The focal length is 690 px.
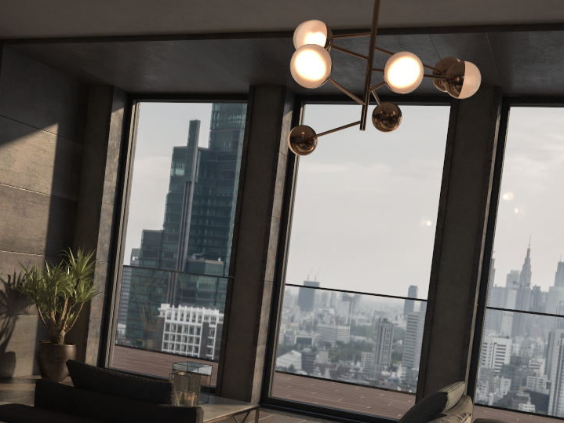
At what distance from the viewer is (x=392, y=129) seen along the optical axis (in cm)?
444

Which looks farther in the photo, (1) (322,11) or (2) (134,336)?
(2) (134,336)

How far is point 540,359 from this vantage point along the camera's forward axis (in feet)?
18.6

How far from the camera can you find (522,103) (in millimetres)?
6022

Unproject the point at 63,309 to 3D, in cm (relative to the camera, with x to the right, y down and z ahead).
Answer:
(-211, 95, 669)

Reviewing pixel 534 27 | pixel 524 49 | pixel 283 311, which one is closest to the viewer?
pixel 534 27

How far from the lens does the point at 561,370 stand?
221 inches

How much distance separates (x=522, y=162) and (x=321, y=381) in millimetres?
2651

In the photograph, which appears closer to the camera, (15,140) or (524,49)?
(524,49)

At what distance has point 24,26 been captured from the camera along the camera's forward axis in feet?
19.6

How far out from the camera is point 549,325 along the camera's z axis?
569 cm

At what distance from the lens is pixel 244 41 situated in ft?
18.2

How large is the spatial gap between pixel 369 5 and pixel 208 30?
55.0 inches

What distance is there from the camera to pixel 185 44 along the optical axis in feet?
19.0

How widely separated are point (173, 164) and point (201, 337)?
5.95 feet

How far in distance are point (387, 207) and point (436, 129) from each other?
811 millimetres

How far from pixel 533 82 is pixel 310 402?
3.38 m

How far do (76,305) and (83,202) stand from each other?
3.53ft

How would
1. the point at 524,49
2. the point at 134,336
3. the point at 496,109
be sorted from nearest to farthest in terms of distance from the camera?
the point at 524,49, the point at 496,109, the point at 134,336

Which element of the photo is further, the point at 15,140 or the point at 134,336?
the point at 134,336

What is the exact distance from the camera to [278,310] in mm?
6616

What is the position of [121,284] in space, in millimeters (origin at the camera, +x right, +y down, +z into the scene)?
(-1710, 776, 7358)

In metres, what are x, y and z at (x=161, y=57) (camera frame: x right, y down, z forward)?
(-1.03, -1.31, 6.21)
